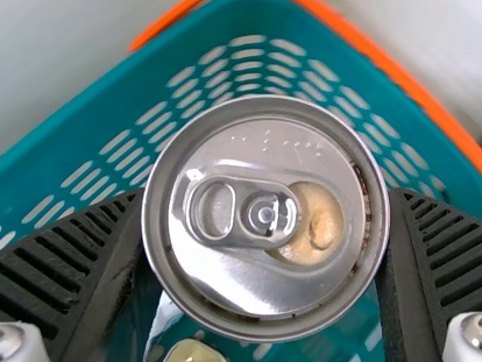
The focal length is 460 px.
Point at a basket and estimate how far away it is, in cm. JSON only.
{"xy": [248, 35], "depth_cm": 35.8}
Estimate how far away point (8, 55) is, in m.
0.323
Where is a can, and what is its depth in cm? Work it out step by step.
Position in the image: (267, 214)
Edge pixels: (178, 305), (352, 131)
Size in pixels = sqrt((352 - 178)^2 + (305 - 131)^2) = 246 px
Physical size ≈ 5.7 cm
Distance = focal length * physical size / size in pixels = 460 * 5.7 / 246 = 10.7 cm
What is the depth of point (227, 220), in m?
0.105
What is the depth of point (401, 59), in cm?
53.6
